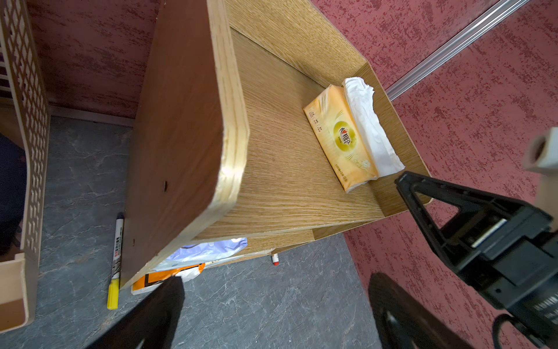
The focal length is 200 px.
Based on the photo, the length of the tan-orange tissue pack near (328, 110) is estimated at five inches.
The marker near (115, 280) has a depth from the camera of twelve inches.
The distance separating the marker near (115, 280) and the tan-orange tissue pack near (328, 110) is roughly sixteen inches.
